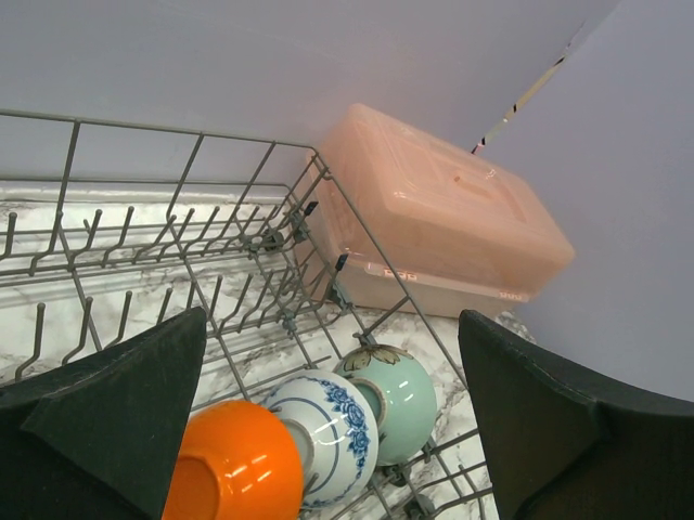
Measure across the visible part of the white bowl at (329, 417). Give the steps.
Actual size: about 10.7 cm
Opposite edges: (303, 372), (351, 495)
Apparent size = sqrt((351 - 303)^2 + (495 - 372)^2) = 132 px
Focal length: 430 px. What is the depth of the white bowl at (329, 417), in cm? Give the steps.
Depth = focal length * actual size / apparent size = 430 * 10.7 / 132 = 34.9 cm
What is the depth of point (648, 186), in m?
0.737
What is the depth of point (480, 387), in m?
0.124
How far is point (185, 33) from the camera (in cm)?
39.1
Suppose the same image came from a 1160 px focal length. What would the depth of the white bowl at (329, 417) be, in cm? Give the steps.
Depth = focal length * actual size / apparent size = 1160 * 10.7 / 132 = 94.0 cm
